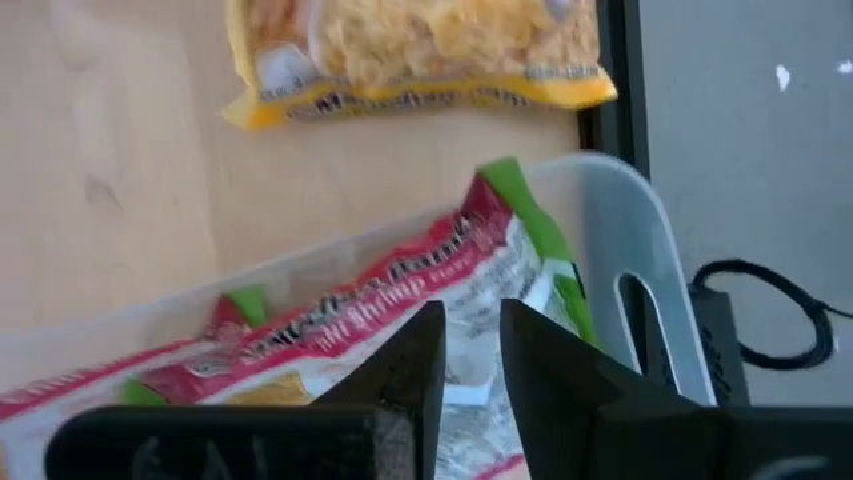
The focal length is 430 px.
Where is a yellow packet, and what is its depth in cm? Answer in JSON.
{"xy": [339, 58], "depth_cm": 14.3}
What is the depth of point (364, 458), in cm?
3.6
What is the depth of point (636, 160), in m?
0.173
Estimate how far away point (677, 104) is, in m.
1.058
